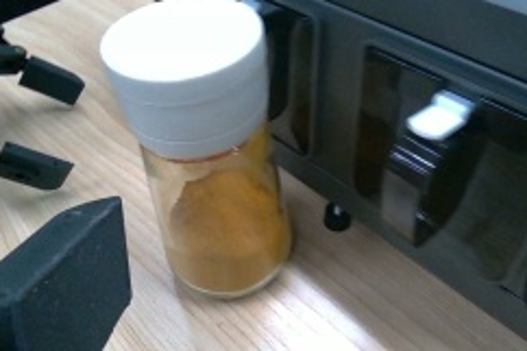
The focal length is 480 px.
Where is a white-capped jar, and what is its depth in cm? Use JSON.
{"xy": [184, 49], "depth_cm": 16.8}
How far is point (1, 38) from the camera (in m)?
0.33
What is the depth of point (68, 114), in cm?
35.0
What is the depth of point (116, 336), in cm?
22.3
